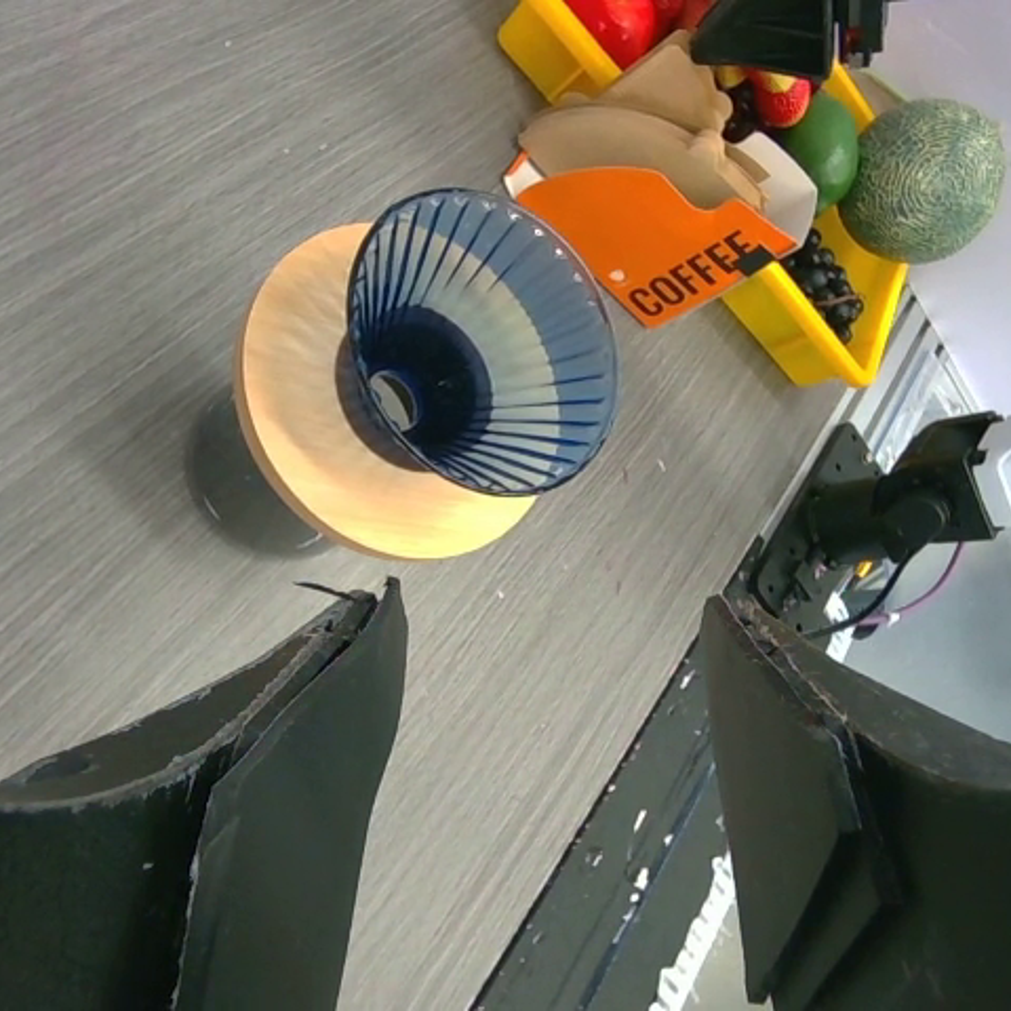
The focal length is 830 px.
(1) Could you tell me the width of the green fruit at (921, 199), in inches?
Solution: about 4.1 in
(2) What is the direct line distance between the yellow tray at (542, 36) and the green fruit at (921, 199), in inches?
Solution: about 11.6 in
